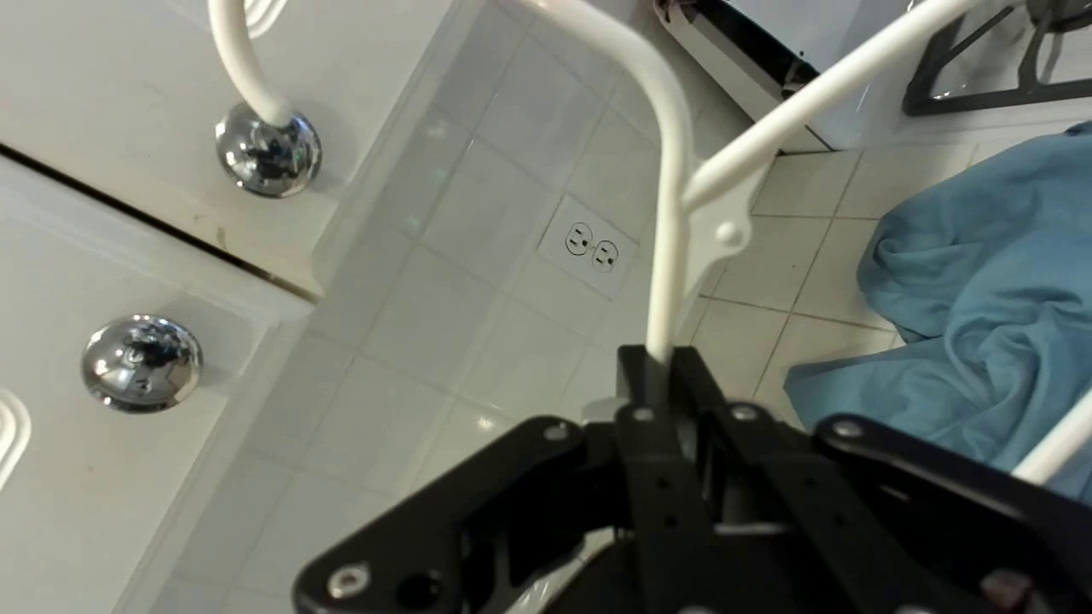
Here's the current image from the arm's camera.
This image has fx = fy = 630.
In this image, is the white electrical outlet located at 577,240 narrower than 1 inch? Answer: No
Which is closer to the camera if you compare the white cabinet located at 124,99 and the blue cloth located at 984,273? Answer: The white cabinet
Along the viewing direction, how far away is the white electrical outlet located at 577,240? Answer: 25.2 inches
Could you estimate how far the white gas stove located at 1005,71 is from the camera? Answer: 23.3 inches
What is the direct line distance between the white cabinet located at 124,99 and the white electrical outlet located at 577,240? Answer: 18.7 inches
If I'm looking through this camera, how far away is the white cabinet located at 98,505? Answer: 8.0 inches
